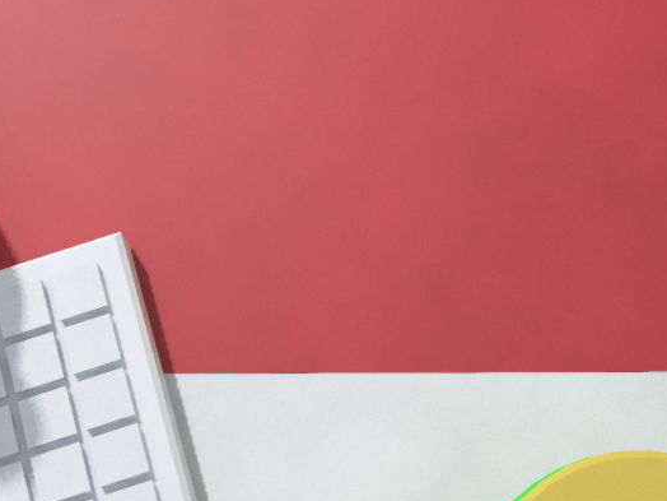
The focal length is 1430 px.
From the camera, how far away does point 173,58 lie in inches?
20.37

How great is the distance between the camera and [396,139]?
49.6 centimetres

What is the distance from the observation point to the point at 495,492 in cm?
45.2

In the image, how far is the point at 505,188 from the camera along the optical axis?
1.593ft

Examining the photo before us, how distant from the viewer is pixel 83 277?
475 mm

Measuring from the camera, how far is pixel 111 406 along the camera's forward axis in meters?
0.459

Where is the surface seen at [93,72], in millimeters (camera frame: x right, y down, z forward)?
(-86, -64, 519)

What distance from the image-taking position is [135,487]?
0.449 metres

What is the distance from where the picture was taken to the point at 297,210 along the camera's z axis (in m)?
0.492

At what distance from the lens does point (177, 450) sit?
456 mm

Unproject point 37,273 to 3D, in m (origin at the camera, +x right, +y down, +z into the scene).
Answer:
(-0.098, 0.008, 0.480)
